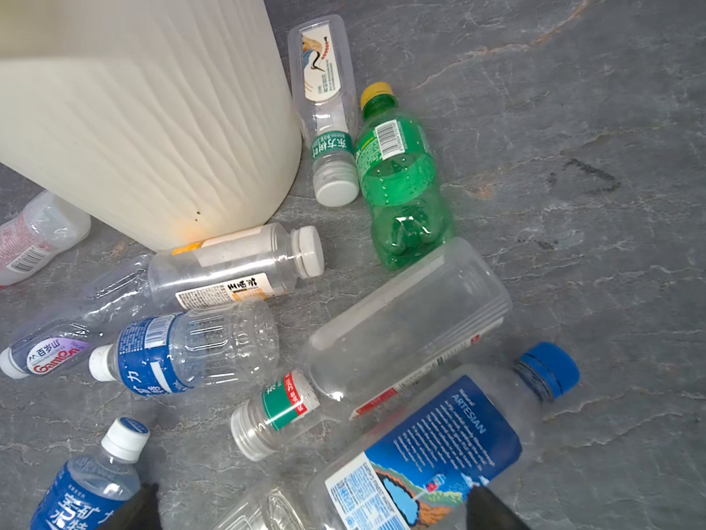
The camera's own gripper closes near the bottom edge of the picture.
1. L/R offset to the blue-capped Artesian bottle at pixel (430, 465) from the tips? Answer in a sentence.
To line the gripper up with the blue-capped Artesian bottle at pixel (430, 465), it needs to move 68 millimetres to the right.
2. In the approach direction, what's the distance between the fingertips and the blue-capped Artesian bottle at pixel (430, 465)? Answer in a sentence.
The blue-capped Artesian bottle at pixel (430, 465) lies ahead of the gripper tips, along the gripper axis, by 76 millimetres.
